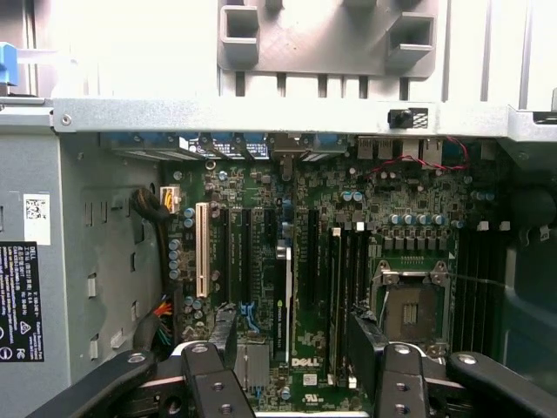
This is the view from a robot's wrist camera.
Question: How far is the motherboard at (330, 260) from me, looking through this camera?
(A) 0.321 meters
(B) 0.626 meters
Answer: A

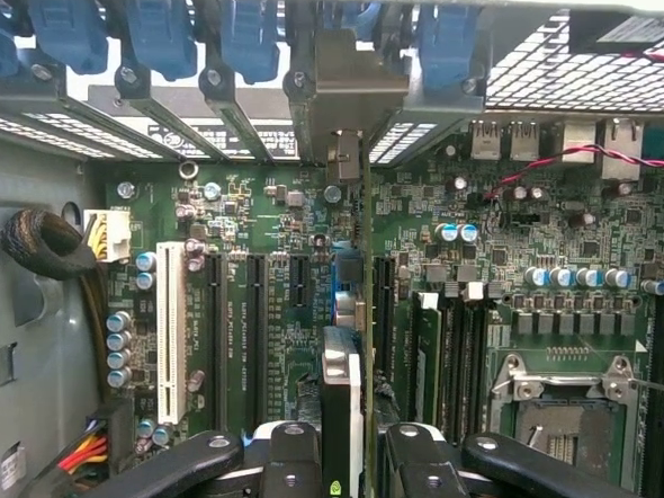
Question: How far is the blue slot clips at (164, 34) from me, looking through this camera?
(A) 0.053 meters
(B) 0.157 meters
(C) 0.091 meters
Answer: C

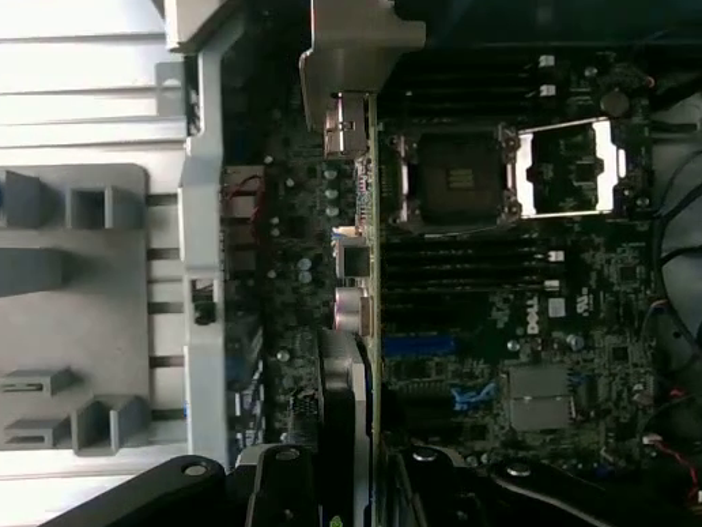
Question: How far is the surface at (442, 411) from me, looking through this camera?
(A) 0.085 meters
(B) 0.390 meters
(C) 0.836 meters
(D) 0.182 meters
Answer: B

